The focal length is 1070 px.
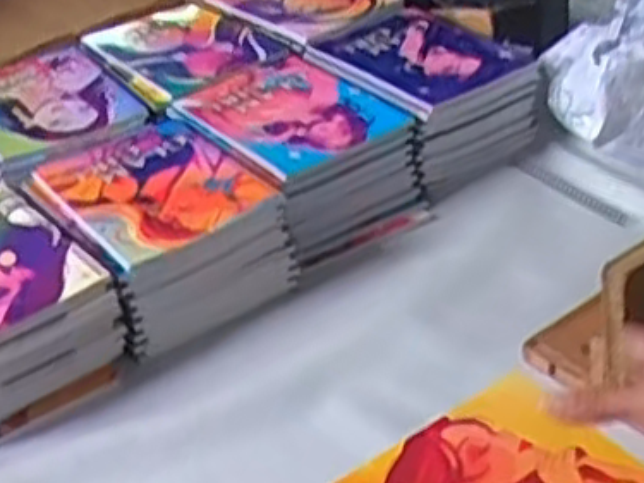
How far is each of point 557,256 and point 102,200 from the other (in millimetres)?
397

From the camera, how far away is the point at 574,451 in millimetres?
581

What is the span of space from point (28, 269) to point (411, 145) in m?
0.35

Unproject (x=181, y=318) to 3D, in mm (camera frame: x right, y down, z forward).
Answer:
(-113, 62, 865)

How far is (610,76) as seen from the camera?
3.165 feet

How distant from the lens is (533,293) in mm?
909

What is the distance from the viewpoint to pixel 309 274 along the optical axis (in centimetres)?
92.8

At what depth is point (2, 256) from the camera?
0.84 metres

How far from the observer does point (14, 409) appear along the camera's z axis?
31.78 inches

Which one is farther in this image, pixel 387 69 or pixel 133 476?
pixel 387 69

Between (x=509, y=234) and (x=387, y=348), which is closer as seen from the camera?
(x=387, y=348)

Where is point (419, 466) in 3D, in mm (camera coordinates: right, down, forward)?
(54, 124, 585)

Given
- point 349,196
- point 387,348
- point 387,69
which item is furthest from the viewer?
point 387,69

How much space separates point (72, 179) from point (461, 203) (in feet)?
1.14

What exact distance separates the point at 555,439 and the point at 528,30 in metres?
0.67

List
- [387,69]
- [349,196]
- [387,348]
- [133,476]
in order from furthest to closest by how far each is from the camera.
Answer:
[387,69], [349,196], [387,348], [133,476]

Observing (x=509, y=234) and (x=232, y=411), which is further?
(x=509, y=234)

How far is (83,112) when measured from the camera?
1.04 metres

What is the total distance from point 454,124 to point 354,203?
128 mm

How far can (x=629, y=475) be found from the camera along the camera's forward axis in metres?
0.56

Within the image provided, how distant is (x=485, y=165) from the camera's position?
1016 mm

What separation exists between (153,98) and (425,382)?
0.41 m

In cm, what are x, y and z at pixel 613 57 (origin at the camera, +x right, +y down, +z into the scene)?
(26.8, -16.9, 96.6)
